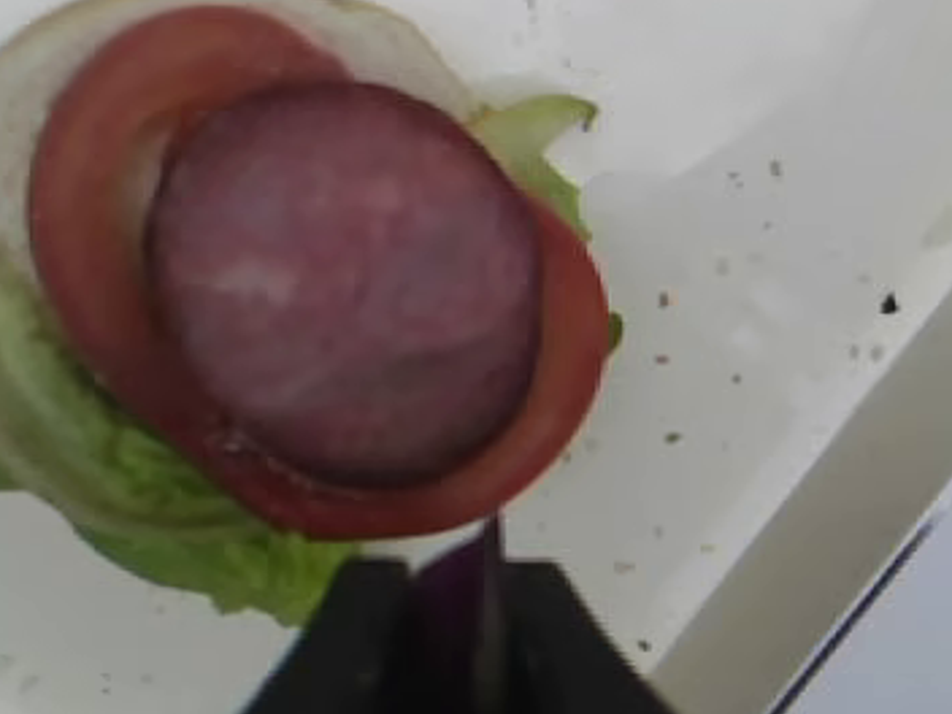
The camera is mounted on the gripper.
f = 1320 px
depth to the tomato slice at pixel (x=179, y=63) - 19 cm.
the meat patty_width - 5 cm.
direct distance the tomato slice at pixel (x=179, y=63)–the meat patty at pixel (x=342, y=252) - 4 cm.
